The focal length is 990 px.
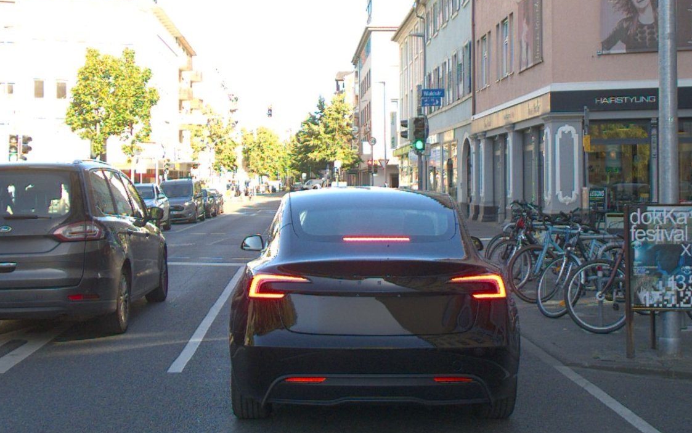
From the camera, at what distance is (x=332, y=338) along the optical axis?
219 inches

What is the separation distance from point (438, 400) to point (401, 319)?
1.57 ft

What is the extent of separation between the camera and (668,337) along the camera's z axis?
28.3ft

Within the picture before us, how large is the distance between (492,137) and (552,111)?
33.1 ft

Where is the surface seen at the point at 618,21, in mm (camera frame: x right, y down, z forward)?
(7353, -5006, 26732)

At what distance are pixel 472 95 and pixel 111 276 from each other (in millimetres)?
31892

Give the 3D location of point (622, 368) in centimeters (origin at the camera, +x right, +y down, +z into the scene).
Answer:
(227, 119, 827)

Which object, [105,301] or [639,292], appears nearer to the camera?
[639,292]

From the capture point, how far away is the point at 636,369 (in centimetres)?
822

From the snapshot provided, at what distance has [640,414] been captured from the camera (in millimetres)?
6668

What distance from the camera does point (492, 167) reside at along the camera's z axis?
3735cm

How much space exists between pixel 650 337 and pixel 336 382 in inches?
196

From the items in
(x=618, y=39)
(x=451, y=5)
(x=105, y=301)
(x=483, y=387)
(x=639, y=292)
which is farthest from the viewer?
(x=451, y=5)

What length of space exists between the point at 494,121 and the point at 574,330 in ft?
84.1

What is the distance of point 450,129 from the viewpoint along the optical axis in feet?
151

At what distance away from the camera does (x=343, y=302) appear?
565 cm

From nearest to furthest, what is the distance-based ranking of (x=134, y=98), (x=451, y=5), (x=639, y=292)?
1. (x=639, y=292)
2. (x=451, y=5)
3. (x=134, y=98)

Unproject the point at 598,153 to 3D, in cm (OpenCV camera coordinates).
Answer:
(793, -190, 3134)

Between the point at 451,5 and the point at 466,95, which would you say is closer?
the point at 466,95

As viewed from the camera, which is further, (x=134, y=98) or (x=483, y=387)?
(x=134, y=98)

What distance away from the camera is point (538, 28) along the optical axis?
28.8 metres

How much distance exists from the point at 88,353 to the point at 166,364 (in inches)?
43.2

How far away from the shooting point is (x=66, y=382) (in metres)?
7.77
